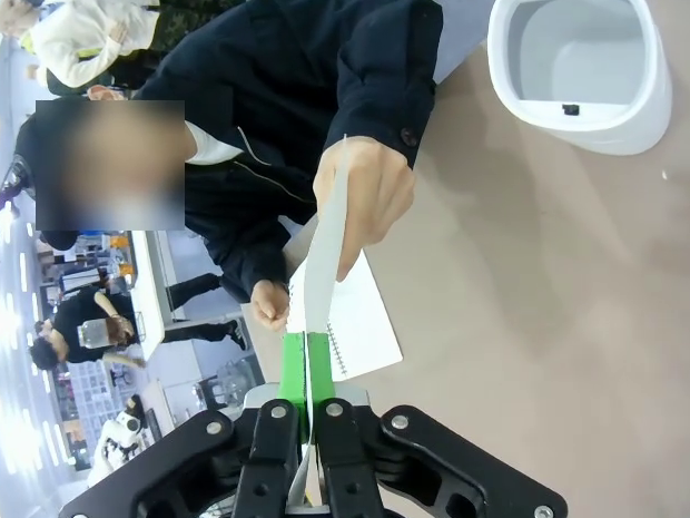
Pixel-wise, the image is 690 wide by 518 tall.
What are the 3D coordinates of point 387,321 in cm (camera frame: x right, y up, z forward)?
(6.2, -9.0, 58.3)

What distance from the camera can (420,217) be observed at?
1.705ft

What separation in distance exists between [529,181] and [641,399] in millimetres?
260

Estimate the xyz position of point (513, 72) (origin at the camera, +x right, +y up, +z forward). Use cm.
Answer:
(13.8, 15.2, 28.8)

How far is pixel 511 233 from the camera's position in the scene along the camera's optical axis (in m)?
0.42

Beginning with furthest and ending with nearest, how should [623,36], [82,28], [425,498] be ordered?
[82,28]
[623,36]
[425,498]

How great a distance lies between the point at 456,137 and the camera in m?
0.46

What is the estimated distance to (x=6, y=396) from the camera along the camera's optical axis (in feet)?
10.74

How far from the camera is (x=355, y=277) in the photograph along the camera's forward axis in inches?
24.71

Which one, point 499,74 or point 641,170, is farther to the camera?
point 641,170

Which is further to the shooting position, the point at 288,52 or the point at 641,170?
the point at 288,52

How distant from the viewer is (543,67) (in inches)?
12.98

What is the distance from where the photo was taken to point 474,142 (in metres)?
0.44

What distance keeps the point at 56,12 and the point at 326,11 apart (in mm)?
1597

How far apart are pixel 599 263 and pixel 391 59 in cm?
28.8

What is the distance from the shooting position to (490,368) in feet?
1.50

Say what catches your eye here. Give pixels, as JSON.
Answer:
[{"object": "edge-on paper", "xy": [326, 244]}]

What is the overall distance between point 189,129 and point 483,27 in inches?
50.24
